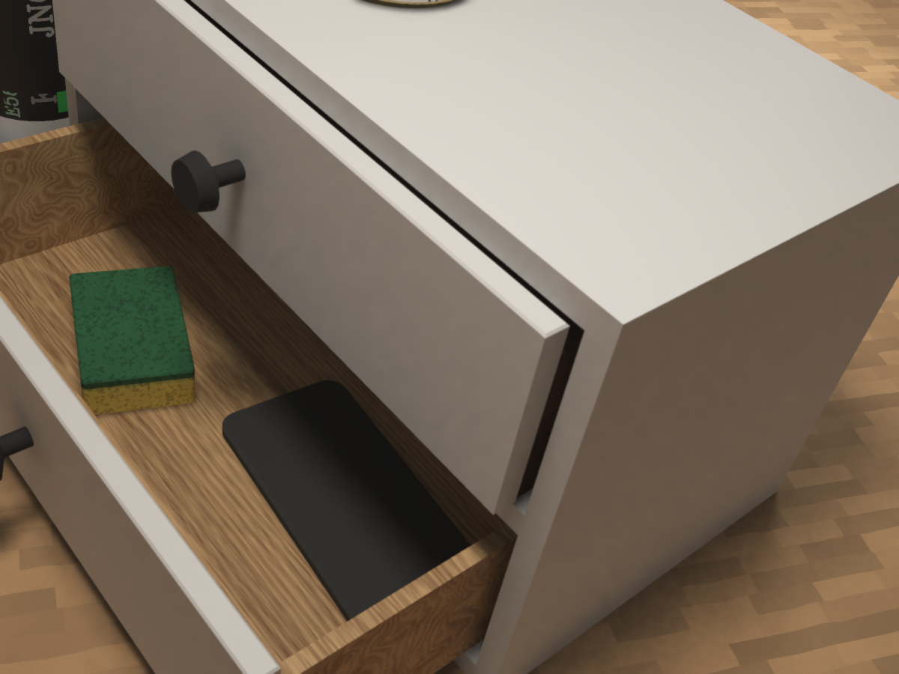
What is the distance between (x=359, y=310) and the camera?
1.479ft

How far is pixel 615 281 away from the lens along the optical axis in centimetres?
36.5

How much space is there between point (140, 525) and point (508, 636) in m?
0.167

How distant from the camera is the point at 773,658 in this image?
1.816 ft

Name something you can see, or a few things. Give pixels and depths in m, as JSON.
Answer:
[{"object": "sponge", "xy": [131, 340], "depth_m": 0.588}]

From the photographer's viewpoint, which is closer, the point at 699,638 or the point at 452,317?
the point at 452,317

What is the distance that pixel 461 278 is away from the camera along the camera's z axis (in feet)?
1.273

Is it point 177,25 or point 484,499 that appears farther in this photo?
point 177,25

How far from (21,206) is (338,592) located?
311 millimetres

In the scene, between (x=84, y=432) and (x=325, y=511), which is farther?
(x=325, y=511)

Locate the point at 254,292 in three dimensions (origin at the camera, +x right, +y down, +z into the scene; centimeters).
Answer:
(-12.2, -2.8, 67.3)

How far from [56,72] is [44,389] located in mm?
331

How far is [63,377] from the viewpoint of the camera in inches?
19.40

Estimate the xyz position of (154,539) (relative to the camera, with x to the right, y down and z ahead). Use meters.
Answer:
(-0.114, 0.078, 0.415)

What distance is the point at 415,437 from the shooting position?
605 millimetres

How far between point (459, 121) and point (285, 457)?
0.226m

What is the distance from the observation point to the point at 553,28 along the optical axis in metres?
0.500

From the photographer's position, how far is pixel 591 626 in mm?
550
